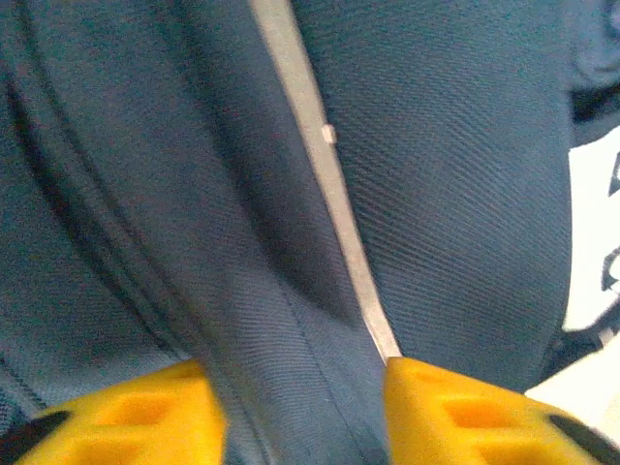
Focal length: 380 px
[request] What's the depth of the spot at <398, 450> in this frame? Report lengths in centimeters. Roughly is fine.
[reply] 8 centimeters
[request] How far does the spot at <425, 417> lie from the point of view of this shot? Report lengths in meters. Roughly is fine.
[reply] 0.06 meters
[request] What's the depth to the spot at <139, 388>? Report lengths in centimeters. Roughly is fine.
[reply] 7 centimeters
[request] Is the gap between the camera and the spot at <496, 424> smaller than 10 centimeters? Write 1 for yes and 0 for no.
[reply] 1
